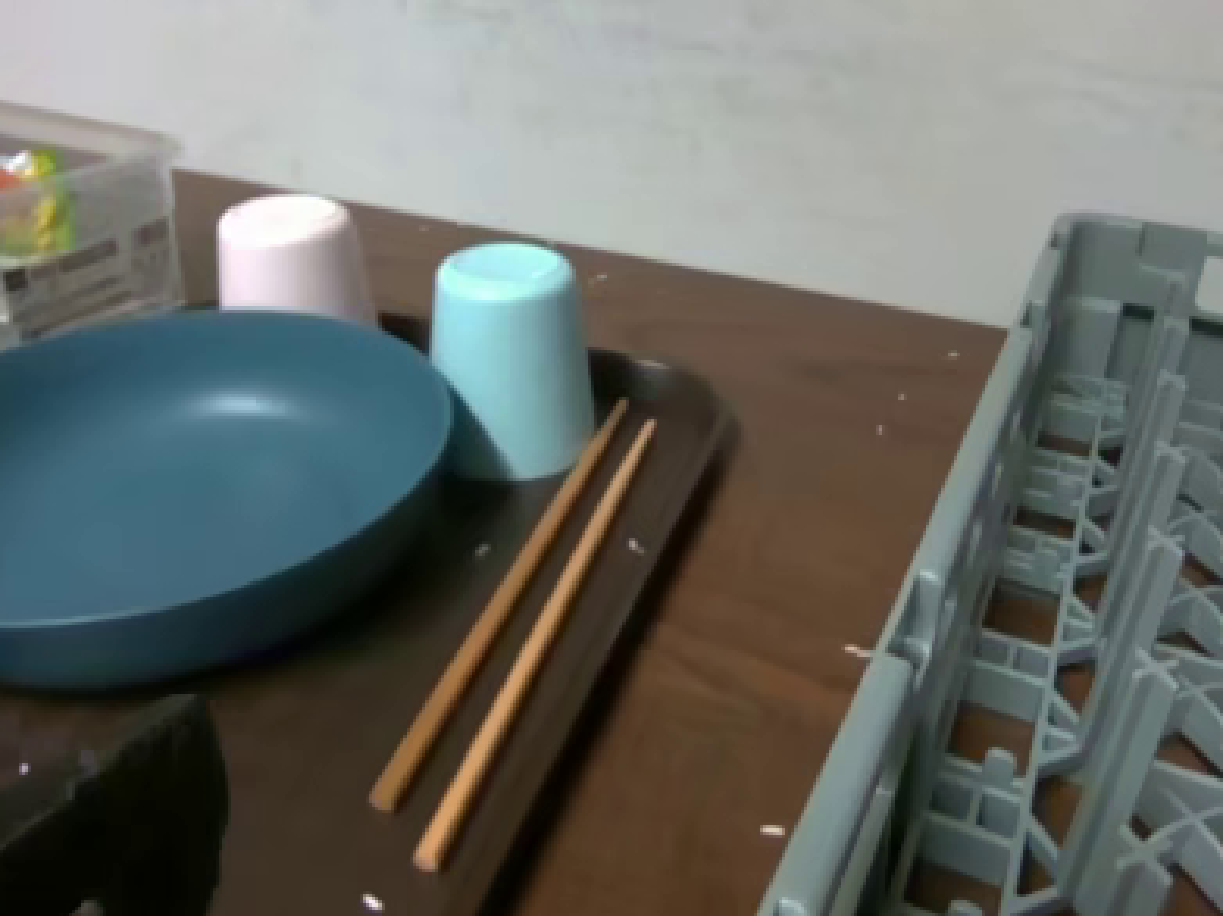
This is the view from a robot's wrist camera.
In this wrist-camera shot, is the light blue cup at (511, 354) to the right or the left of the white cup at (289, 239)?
right

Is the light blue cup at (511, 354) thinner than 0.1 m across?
yes

